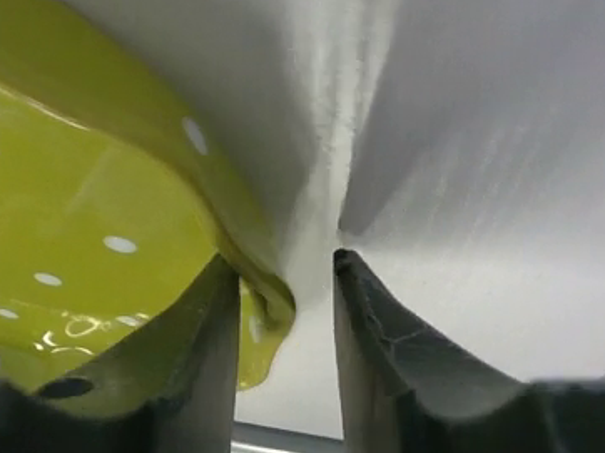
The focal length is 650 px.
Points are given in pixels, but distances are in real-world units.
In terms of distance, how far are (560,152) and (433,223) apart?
0.109ft

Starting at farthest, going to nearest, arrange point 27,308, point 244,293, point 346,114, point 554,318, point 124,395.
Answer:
point 27,308 > point 554,318 > point 244,293 > point 346,114 > point 124,395

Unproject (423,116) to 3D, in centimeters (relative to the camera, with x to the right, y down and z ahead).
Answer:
(2.1, -1.9, 11.3)

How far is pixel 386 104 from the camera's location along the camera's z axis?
11.2 cm

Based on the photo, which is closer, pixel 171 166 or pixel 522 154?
pixel 171 166

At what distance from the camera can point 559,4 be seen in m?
0.090

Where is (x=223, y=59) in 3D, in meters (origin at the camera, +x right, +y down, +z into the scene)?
(-0.013, -0.028, 0.107)

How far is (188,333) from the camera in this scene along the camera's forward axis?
0.095 meters

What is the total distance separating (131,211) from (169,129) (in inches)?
1.67

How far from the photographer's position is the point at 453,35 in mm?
97

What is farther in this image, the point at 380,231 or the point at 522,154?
the point at 380,231

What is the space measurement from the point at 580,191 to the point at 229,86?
6.9cm

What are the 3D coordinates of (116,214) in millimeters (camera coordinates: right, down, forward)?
(-39, -3, 136)

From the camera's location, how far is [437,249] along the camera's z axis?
5.90 inches

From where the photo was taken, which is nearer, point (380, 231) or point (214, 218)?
point (214, 218)

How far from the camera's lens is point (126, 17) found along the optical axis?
0.102m

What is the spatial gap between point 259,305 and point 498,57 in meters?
0.067

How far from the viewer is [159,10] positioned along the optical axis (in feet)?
0.329

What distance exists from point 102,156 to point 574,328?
129 mm

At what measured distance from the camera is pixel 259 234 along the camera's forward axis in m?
0.123

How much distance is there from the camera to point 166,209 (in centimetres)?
13.1

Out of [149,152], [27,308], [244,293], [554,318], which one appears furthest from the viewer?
[27,308]

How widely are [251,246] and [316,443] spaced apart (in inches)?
10.20
